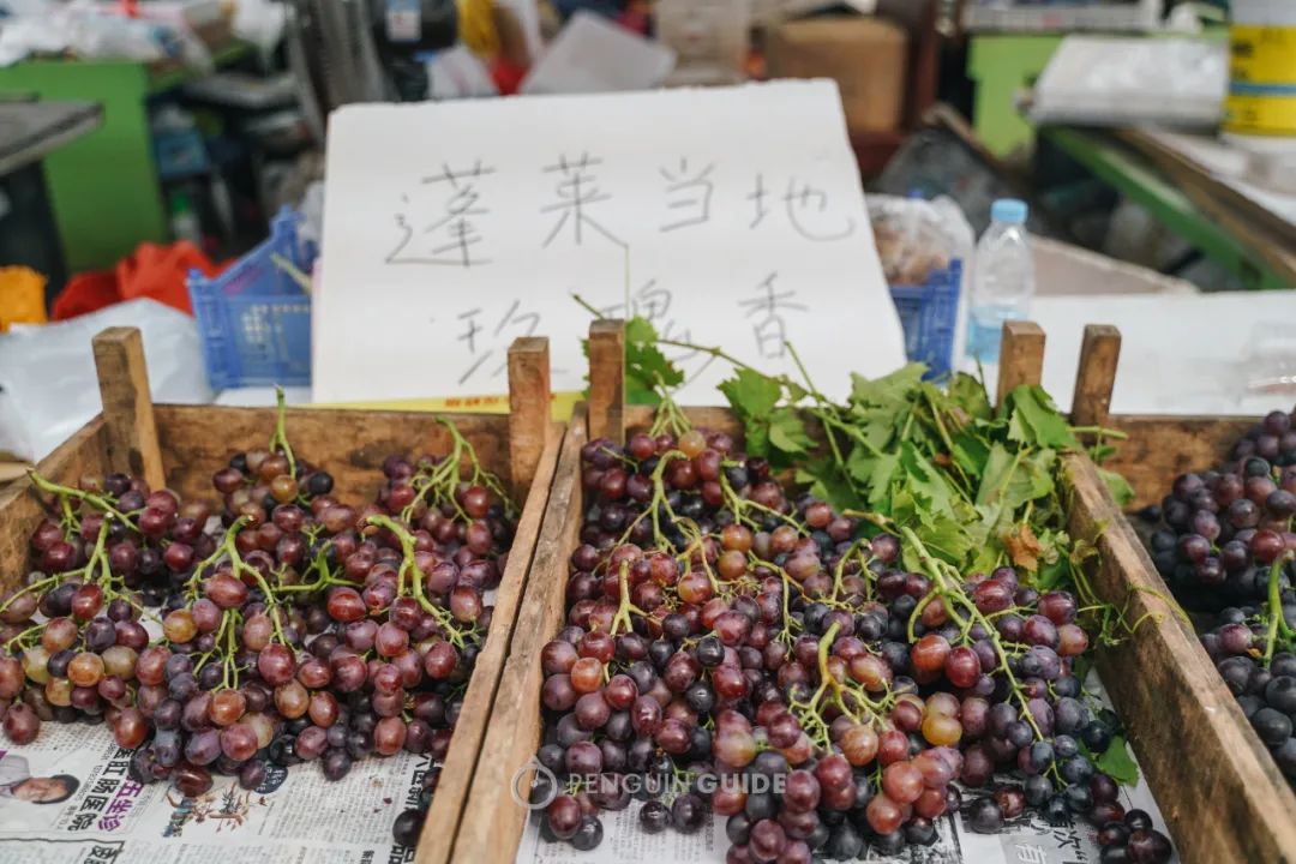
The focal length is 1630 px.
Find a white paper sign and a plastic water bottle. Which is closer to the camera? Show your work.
White paper sign: pixel (599, 238), depth ≈ 153.4 cm
Plastic water bottle: pixel (1000, 280), depth ≈ 181.9 cm
Depths: 153.4 < 181.9
Closer to the camera: white paper sign
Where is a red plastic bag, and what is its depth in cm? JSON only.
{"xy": [136, 280], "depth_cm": 181.9}
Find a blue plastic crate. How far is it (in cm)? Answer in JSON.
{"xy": [257, 313], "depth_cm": 157.8}
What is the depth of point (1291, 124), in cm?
197.1
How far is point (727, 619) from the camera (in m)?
1.147
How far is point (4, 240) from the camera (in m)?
2.338
